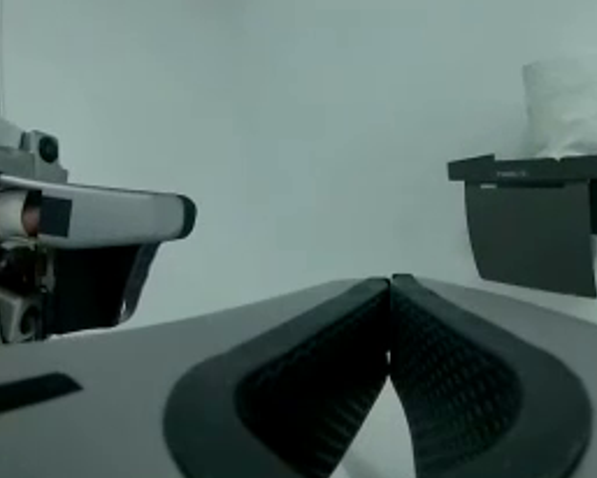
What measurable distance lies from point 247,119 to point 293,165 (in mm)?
348

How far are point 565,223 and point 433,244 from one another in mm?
274

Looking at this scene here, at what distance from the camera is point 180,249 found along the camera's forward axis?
1.200m

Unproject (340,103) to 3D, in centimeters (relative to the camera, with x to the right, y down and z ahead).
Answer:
(7.5, -26.0, 64.8)

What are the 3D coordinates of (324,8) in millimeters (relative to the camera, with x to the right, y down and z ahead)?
(34, -477, 633)

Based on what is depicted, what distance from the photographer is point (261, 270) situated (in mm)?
1217

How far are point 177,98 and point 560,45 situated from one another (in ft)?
3.697

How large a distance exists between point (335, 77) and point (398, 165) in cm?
24.3

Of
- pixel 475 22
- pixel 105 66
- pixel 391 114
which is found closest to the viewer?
pixel 475 22

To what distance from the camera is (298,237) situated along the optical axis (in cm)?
92.1

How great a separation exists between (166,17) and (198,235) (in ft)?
2.429

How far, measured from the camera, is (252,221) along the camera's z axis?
1.210m

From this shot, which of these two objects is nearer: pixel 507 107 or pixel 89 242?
pixel 89 242

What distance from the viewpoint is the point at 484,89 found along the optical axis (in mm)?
366

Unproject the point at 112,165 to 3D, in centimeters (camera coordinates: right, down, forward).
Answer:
(-58.1, -19.0, 107.8)

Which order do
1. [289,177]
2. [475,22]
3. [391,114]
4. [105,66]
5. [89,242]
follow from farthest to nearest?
1. [105,66]
2. [289,177]
3. [391,114]
4. [475,22]
5. [89,242]

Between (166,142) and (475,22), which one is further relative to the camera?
(166,142)

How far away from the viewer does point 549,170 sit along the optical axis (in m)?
0.240

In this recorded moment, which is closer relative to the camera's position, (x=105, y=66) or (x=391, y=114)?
(x=391, y=114)

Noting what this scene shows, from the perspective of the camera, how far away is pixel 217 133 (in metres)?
1.187

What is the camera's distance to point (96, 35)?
975 millimetres

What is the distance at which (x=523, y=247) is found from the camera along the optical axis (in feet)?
0.959

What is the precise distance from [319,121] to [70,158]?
798mm
